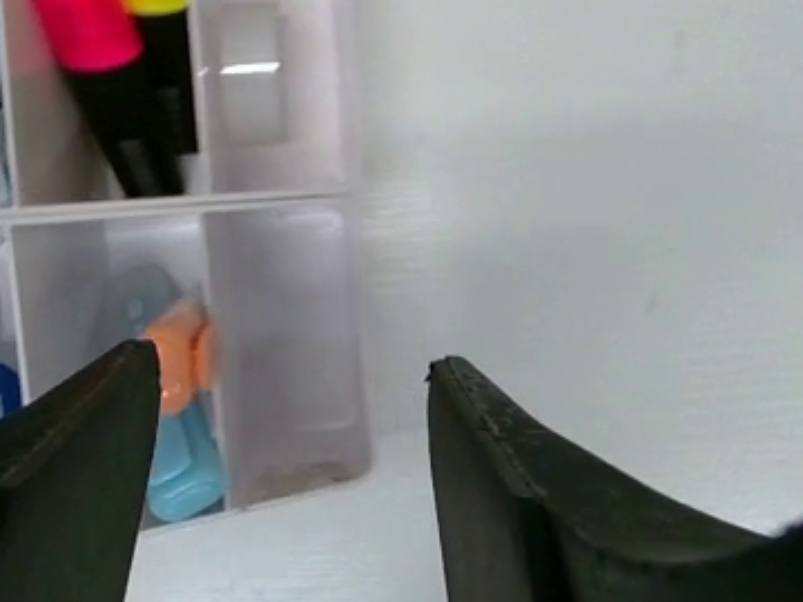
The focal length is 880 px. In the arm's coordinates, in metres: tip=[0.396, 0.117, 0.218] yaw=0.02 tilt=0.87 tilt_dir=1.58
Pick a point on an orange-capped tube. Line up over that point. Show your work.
Orange-capped tube: at (172, 331)
Spot straight below the gripper: (306, 308)
Offset right in the image ≈ -0.033 m
Offset up in the image ≈ 0.000 m
Image right, in the arm's axes = (cos(yaw), sin(yaw)) = (cos(0.02), sin(0.02)) = (1.000, 0.020)
Image up, in the arm's axes = (-sin(yaw), cos(yaw)) = (-0.020, 1.000)
Move = offset right × image right + offset up × image up = -0.033 × (1.000, 0.020) + 0.000 × (-0.020, 1.000) = (-0.033, -0.001) m
New position = tip + move = (0.396, 0.117) + (-0.033, -0.001) = (0.363, 0.116) m
Length of the move = √((-0.033)² + (-0.001)²) = 0.033 m
Lined up already (within 0.02 m)? 0.033 ≥ 0.02, so no
